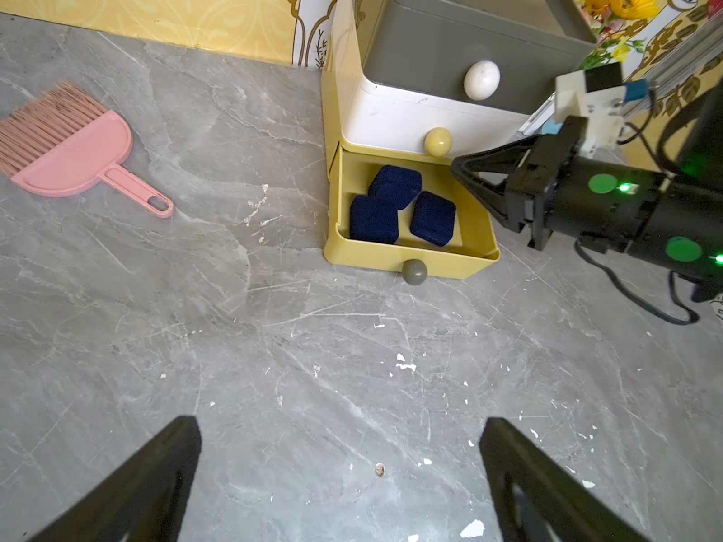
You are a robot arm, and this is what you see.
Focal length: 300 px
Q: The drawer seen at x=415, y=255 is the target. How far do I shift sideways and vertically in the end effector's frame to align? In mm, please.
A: right: 91 mm, then down: 61 mm
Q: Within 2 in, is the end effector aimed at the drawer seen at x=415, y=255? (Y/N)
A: N
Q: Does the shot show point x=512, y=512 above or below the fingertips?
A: below
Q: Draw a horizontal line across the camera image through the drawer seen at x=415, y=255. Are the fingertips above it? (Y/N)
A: N
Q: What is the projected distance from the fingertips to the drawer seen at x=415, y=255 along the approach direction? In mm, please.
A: 248 mm
